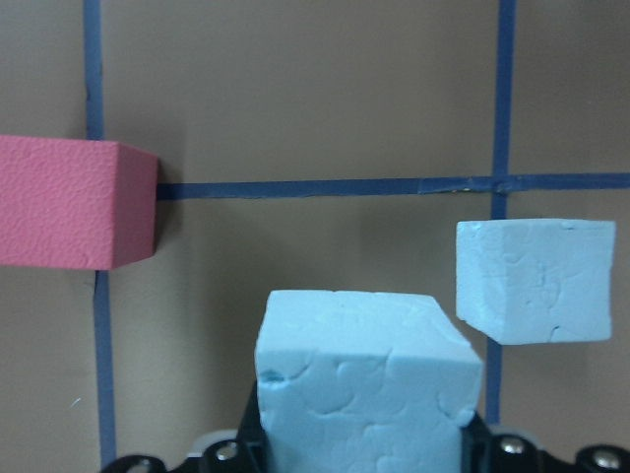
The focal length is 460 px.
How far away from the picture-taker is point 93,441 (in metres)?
0.277

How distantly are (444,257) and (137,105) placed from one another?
0.668 ft

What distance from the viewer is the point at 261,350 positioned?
4.48 inches

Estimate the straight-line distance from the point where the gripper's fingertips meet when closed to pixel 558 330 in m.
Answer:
0.127

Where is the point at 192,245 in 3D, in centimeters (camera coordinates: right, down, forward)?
(-7.5, 0.4, 27.2)

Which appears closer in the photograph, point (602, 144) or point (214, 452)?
point (214, 452)

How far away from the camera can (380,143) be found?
0.897ft

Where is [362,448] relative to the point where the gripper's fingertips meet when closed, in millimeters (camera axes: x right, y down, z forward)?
(-1, -4, -45)

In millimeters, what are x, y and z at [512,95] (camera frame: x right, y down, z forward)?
(117, -86, 274)

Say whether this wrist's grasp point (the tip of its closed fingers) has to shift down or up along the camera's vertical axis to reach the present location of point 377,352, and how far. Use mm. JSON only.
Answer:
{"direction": "up", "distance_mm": 29}

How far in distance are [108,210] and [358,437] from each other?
0.155 meters

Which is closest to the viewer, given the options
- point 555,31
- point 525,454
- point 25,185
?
point 525,454

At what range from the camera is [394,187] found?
0.275 m

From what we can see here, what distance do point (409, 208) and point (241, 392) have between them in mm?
152

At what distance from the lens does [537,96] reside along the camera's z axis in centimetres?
27.5

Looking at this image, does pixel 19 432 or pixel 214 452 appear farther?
pixel 19 432

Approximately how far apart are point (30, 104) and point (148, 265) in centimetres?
11.4

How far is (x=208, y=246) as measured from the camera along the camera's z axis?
10.74 inches

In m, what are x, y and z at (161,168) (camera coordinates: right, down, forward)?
(-0.092, -0.041, 0.269)

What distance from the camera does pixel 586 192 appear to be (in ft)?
0.920

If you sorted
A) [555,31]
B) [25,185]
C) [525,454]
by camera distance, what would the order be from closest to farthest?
[525,454], [25,185], [555,31]

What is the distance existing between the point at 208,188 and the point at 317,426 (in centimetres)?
18.5

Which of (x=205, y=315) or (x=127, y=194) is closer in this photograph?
(x=127, y=194)

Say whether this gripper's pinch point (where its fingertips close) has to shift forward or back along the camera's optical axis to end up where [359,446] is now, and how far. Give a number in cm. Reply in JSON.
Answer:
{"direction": "back", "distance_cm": 4.5}

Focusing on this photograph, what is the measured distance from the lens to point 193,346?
276 millimetres

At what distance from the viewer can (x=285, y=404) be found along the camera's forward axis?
0.114m

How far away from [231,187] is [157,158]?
0.046 m
